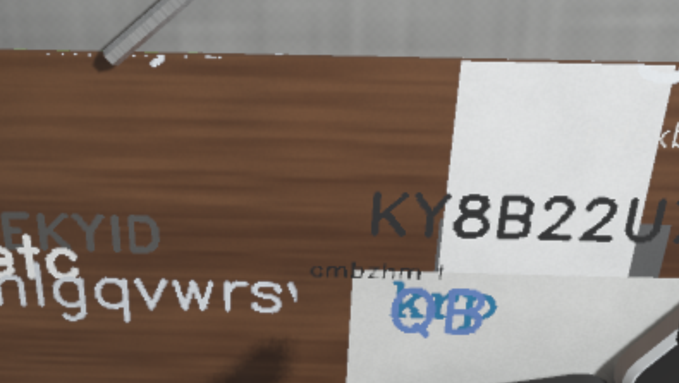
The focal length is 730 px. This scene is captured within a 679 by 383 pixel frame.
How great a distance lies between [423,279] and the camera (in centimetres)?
19.1

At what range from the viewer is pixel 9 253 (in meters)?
0.182

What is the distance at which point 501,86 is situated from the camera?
0.168 meters

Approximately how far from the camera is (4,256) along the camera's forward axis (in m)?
0.182

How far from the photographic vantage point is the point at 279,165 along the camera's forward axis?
174 mm

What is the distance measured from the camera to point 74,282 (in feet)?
0.611
